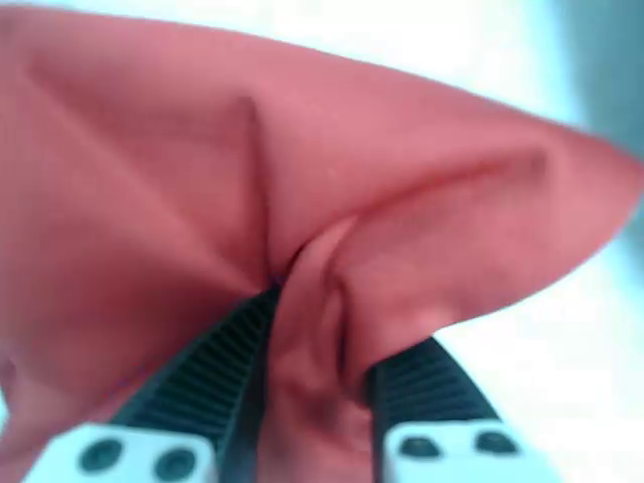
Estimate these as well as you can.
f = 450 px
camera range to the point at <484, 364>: 12 cm
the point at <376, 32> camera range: 9 cm
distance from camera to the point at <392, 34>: 9 cm
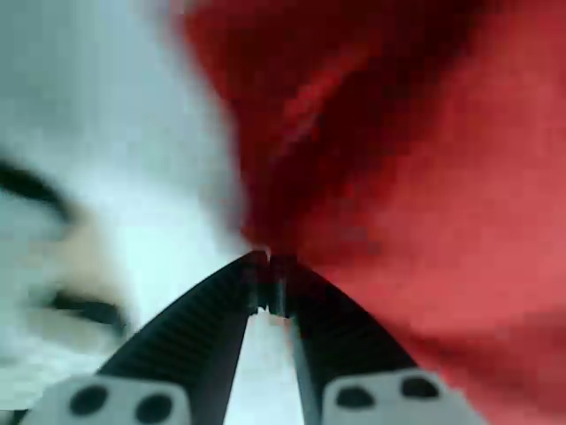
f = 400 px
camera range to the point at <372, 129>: 13 cm
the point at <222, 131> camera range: 12 cm
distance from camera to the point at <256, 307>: 12 cm
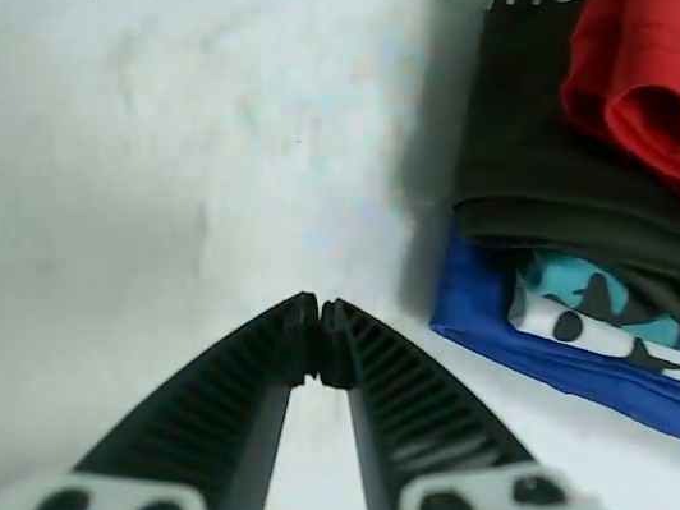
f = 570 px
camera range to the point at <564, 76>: 17 cm
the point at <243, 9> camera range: 22 cm
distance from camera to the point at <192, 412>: 10 cm
